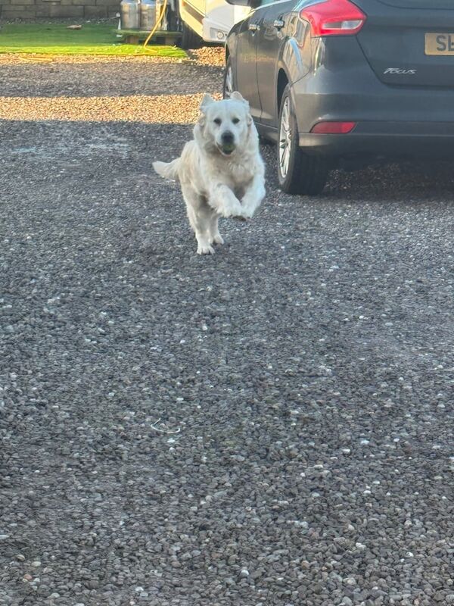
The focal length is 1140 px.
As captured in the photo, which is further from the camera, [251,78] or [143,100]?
[143,100]

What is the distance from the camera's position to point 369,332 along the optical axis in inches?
218

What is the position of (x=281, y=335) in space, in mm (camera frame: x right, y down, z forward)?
(259, 158, 5480)

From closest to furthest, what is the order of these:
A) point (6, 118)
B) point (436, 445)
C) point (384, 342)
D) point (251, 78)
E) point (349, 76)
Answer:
1. point (436, 445)
2. point (384, 342)
3. point (349, 76)
4. point (251, 78)
5. point (6, 118)

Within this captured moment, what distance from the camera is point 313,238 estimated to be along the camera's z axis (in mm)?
7488

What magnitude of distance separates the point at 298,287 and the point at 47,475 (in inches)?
107

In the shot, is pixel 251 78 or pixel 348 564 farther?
pixel 251 78

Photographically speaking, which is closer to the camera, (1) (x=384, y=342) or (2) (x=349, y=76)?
(1) (x=384, y=342)

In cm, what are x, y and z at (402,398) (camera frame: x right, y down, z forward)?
(71, 39, 462)

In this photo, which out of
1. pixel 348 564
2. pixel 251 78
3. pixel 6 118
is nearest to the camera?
pixel 348 564

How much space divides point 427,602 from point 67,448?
61.1 inches

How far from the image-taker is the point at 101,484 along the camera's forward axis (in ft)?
12.6

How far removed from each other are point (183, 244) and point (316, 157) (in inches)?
61.7

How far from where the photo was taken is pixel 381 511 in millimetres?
3639

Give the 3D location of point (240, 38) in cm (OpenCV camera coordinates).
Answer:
(12, -248, 1073)

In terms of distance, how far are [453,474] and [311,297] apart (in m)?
2.33

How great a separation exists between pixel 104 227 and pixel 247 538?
4.73 metres

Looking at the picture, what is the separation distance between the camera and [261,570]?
3270mm

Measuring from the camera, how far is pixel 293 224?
311 inches

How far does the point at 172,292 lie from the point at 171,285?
0.16 metres

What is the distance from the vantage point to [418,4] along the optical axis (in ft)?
25.6

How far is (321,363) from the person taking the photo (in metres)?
5.05

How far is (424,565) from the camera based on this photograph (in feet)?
10.8
